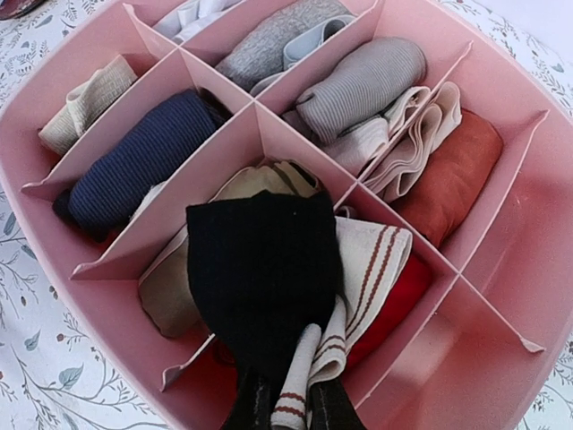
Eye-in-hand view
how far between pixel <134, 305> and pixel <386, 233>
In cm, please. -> approximately 11.7 cm
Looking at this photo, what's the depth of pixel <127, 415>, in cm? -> approximately 15.6 cm
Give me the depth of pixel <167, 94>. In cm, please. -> approximately 14.8 cm
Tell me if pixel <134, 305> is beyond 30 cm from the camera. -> no
